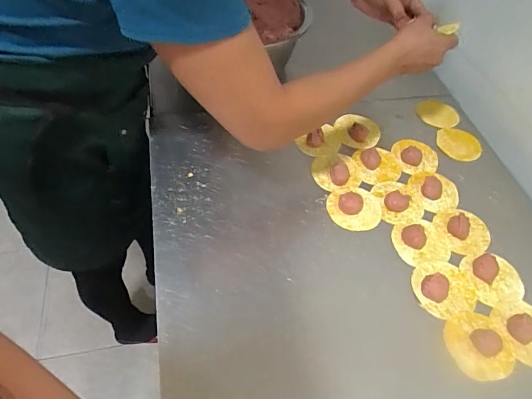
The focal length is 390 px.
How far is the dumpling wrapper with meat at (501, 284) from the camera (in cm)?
54.7
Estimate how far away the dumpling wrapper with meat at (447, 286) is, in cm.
52.9
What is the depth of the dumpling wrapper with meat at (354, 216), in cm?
60.2
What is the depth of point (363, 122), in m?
0.693
